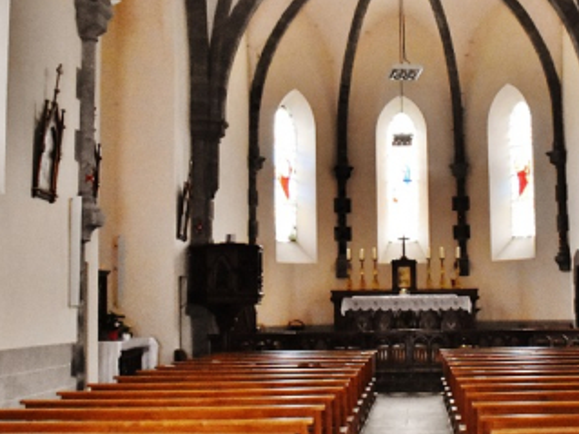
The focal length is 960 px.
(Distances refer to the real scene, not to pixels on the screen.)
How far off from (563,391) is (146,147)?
1018 centimetres

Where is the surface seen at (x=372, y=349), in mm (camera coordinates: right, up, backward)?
(1462, -2297, -16781)

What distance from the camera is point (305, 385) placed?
8.43m

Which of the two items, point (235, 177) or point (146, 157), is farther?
point (235, 177)

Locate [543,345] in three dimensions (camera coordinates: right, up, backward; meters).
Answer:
(4.42, -2.25, -16.51)

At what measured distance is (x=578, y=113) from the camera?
20138 mm

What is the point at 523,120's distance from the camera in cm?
2411

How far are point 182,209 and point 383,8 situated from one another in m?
10.7

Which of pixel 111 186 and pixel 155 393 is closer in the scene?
pixel 155 393

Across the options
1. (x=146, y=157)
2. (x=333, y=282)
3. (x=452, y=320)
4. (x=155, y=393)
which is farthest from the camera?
(x=333, y=282)

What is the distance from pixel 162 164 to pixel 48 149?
18.6 feet

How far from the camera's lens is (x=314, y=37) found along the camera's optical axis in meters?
24.8

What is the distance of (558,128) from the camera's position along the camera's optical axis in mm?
21778

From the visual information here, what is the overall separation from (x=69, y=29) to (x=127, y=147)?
17.3 feet

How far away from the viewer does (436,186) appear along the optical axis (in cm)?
2510

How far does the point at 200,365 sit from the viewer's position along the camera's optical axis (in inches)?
459

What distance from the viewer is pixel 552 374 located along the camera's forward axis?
869 cm

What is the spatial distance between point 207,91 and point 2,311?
8.76m

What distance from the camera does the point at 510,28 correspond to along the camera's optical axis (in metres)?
23.8

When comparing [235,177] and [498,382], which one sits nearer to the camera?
[498,382]

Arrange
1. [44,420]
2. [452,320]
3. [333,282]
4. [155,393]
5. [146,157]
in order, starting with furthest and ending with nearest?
[333,282], [452,320], [146,157], [155,393], [44,420]

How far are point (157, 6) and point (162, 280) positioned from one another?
14.4 ft

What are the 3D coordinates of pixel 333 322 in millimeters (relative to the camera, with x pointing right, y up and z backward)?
(1113, -2628, -24269)
